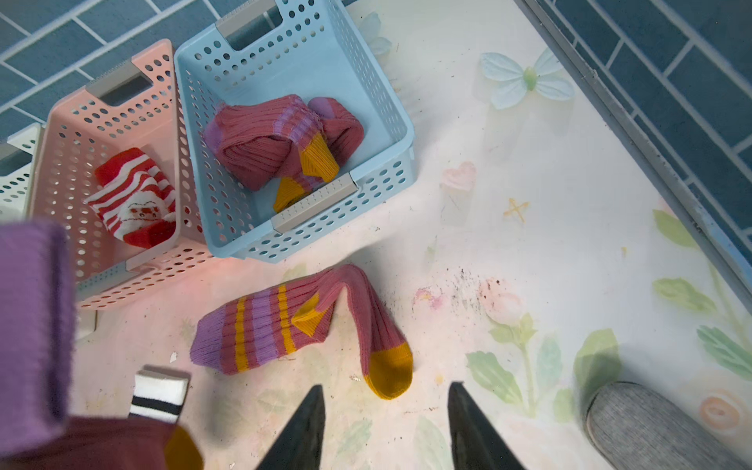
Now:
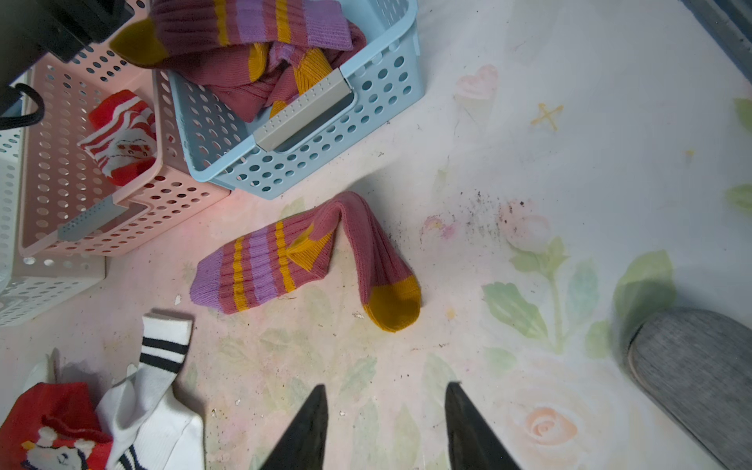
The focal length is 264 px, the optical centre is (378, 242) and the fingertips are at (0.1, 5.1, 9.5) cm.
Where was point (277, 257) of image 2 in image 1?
[279, 320]
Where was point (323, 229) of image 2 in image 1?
[327, 299]
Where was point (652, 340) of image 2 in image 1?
[603, 410]
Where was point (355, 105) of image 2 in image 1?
[359, 193]
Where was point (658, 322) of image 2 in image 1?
[606, 396]
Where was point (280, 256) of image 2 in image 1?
[282, 319]
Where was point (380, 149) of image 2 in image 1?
[376, 224]
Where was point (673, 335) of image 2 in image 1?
[618, 407]
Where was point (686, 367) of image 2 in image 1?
[629, 435]
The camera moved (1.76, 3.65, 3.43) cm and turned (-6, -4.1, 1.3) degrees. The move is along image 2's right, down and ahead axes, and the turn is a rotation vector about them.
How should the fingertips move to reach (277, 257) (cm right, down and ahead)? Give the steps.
In image 1: (279, 320)
Lens distortion: small, but non-square pixels can throw off triangulation
Estimated depth ≈ 27.4 cm
Right of the camera ≈ -10.4 cm
Down from the camera ≈ 1.4 cm
Offset = (right, down, depth) − fingertips = (-10.4, 1.4, 27.4) − (0.1, 5.1, 9.5) = (-10.5, -3.7, 17.9) cm
Would the fingertips close on that exact spot? no
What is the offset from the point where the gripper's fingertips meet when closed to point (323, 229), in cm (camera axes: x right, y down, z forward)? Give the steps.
In image 1: (327, 299)
Lens distortion: small, but non-square pixels can throw off triangulation
Estimated depth ≈ 21.9 cm
Right of the camera = (x − centre x) × depth ÷ focal length = (323 − 378) × 21.9 ÷ 264 = -4.6 cm
Down from the camera = (y − centre y) × depth ÷ focal length = (229 − 242) × 21.9 ÷ 264 = -1.1 cm
Offset = (right, down, depth) − fingertips = (-4.6, -1.1, 21.9) − (0.1, 5.1, 9.5) = (-4.7, -6.2, 12.4) cm
Would the fingertips close on that exact spot? no
